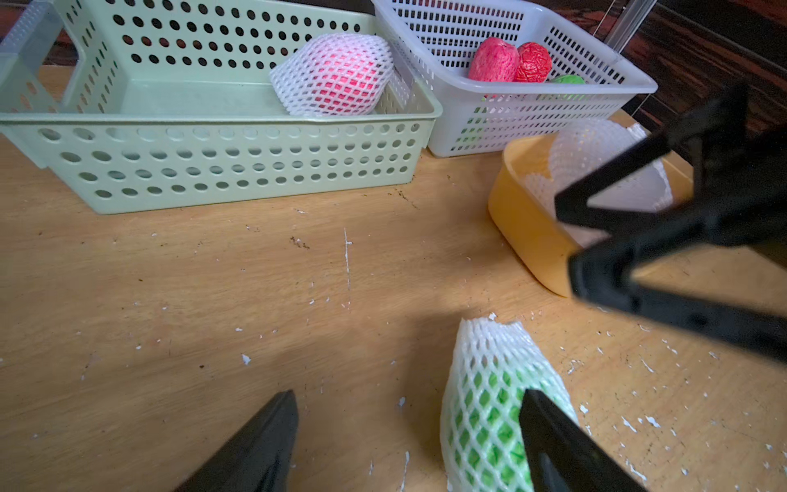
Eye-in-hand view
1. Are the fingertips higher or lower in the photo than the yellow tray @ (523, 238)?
lower
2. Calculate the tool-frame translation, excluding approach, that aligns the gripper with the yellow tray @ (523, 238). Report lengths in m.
right 0.11, down 0.02
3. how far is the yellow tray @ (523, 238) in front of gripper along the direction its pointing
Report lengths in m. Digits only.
0.18
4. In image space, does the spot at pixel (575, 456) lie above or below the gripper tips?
below
